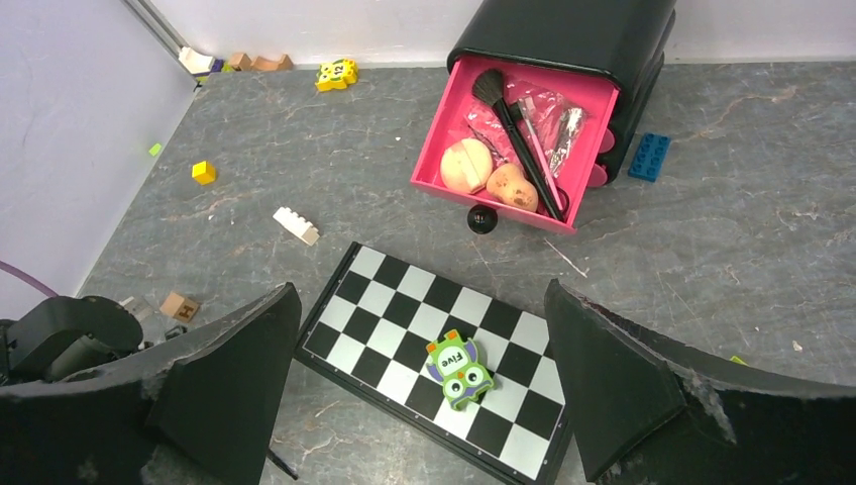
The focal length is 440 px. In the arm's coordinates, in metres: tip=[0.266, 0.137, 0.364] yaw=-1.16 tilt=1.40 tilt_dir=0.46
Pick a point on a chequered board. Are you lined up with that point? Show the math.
Chequered board: at (388, 307)
Where the gripper would land if lowered straight down: (511, 414)
Offset right in the picture: about -0.129 m
Offset up in the picture: about 0.120 m
Picture right, in the arm's axes = (cos(yaw), sin(yaw)) = (cos(-1.16), sin(-1.16)) = (0.399, -0.917)
Picture up, in the arm's axes = (-sin(yaw), cos(yaw)) = (0.917, 0.399)
Move = offset right * picture right + offset up * picture up = -0.129 * (0.399, -0.917) + 0.120 * (0.917, 0.399) = (0.059, 0.166) m
Target = tip + move = (0.266, 0.137) + (0.059, 0.166) = (0.325, 0.303) m
Length of the move = sqrt(0.059^2 + 0.166^2) = 0.176 m
Lined up (within 0.02 m)? 0.176 >= 0.02, so no
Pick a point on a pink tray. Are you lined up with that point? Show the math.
Pink tray: at (590, 91)
Where the gripper would land if lowered straight down: (511, 414)
Offset right in the picture: about 0.114 m
Offset up in the picture: about 0.277 m
Picture right, in the arm's axes = (cos(yaw), sin(yaw)) = (cos(-1.16), sin(-1.16)) = (0.399, -0.917)
Picture up, in the arm's axes = (-sin(yaw), cos(yaw)) = (0.917, 0.399)
Move = offset right * picture right + offset up * picture up = 0.114 * (0.399, -0.917) + 0.277 * (0.917, 0.399) = (0.299, 0.006) m
Target = tip + move = (0.266, 0.137) + (0.299, 0.006) = (0.565, 0.143) m
Length of the move = sqrt(0.299^2 + 0.006^2) = 0.299 m
Lined up (within 0.02 m)? 0.299 >= 0.02, so no
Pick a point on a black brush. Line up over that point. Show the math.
Black brush: at (489, 86)
Where the gripper would land if lowered straight down: (511, 414)
Offset right in the picture: about 0.017 m (measured parallel to the ground, though from here the point appears left of the landing spot)
Offset up in the picture: about 0.315 m
Picture right, in the arm's axes = (cos(yaw), sin(yaw)) = (cos(-1.16), sin(-1.16)) = (0.399, -0.917)
Picture up, in the arm's axes = (-sin(yaw), cos(yaw)) = (0.917, 0.399)
Move = offset right * picture right + offset up * picture up = 0.017 * (0.399, -0.917) + 0.315 * (0.917, 0.399) = (0.296, 0.110) m
Target = tip + move = (0.266, 0.137) + (0.296, 0.110) = (0.562, 0.247) m
Length of the move = sqrt(0.296^2 + 0.110^2) = 0.316 m
Lined up before moving (within 0.02 m)? 0.316 >= 0.02, so no
